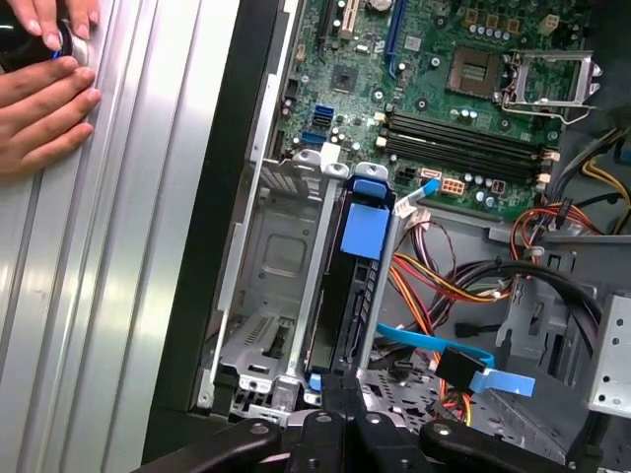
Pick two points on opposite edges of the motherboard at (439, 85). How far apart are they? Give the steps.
Actual span: about 23.8 cm
Edges: (294, 52), (561, 114)
Apparent span = sqrt((561 - 294)^2 + (114 - 52)^2) = 274 px
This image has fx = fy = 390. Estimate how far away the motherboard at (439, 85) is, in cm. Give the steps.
Distance from the camera = focal length * actual span / apparent span = 390 * 23.8 / 274 = 33.9 cm
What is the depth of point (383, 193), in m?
0.20
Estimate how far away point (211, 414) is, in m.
0.19
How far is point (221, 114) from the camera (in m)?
0.19
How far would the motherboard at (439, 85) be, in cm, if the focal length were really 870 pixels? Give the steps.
Distance from the camera = focal length * actual span / apparent span = 870 * 23.8 / 274 = 75.6 cm
